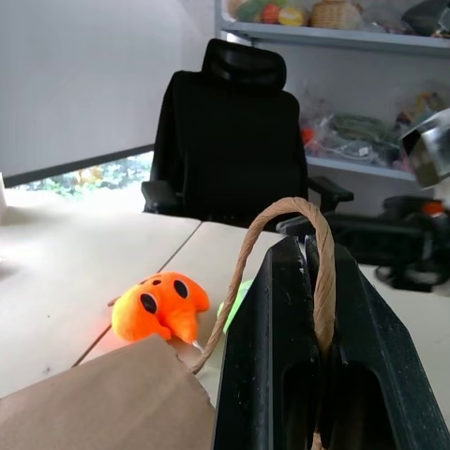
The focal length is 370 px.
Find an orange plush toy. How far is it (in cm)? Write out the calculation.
Pixel: (163, 305)
Edge pixels: (115, 304), (208, 309)
Size in the image = √((208 - 115)² + (309 - 304)²) = 93 px
Actual size ≈ 9.0 cm
Distance = focal length × actual size / size in the image = 370 × 9.0 / 93 = 35.8 cm
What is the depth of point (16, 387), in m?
0.286
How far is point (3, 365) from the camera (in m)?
0.310
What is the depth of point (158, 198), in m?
0.981
